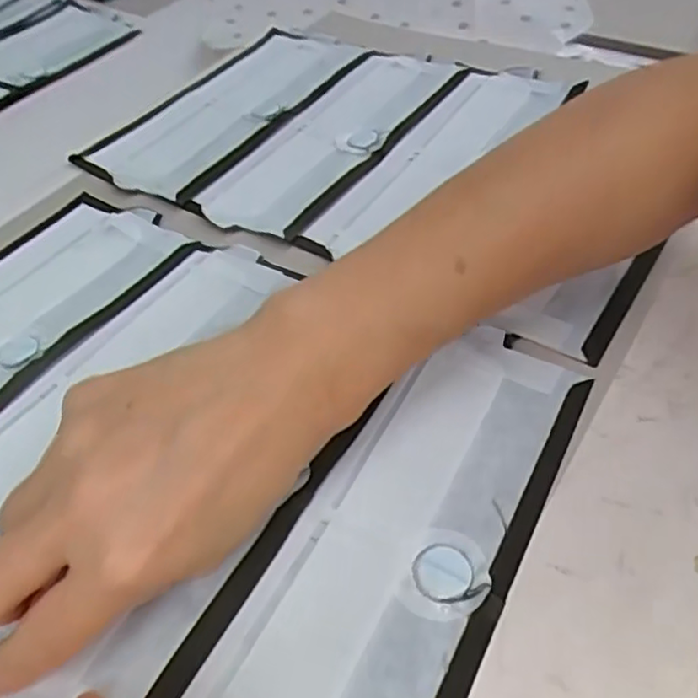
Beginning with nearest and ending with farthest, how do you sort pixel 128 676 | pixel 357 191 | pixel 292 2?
pixel 128 676 → pixel 357 191 → pixel 292 2

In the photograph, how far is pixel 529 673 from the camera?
224 millimetres

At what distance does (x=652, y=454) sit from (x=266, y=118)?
341 millimetres

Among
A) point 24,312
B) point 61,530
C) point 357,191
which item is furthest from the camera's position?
point 357,191

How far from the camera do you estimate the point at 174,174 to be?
1.449 ft

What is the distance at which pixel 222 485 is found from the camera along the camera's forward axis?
0.213 meters

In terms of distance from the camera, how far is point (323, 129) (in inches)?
18.13

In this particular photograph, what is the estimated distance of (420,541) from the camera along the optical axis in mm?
258

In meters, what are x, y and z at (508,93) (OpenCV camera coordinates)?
(0.115, -0.184, 0.477)

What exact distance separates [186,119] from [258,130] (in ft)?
0.181

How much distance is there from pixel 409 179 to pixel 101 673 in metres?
0.322

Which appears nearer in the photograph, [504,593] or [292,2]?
[504,593]

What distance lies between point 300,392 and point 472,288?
0.079m

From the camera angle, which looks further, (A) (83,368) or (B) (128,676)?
(A) (83,368)

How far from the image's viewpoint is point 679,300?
13.08 inches

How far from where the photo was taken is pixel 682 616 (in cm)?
23.2

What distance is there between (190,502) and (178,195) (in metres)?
0.267

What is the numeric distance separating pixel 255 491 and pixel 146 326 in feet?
0.500

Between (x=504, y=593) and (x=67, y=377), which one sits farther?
(x=67, y=377)

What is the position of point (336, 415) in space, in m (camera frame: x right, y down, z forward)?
(-0.004, 0.024, 0.240)

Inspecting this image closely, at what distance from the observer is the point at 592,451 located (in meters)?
0.281

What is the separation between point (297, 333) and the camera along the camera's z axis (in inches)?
9.25

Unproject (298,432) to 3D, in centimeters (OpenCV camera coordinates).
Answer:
(-1.8, 2.9, 23.2)
